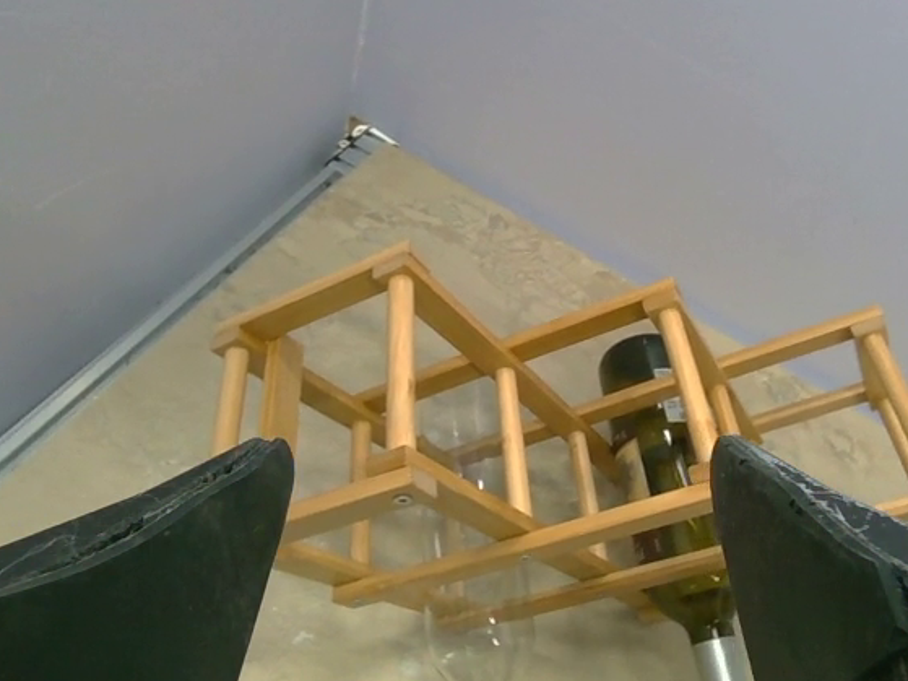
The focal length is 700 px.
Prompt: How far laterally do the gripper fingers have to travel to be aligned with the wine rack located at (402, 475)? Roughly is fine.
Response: Left by 4 cm.

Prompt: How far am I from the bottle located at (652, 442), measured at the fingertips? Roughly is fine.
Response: ~37 cm.

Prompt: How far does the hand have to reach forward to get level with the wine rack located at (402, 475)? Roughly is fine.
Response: ~6 cm.

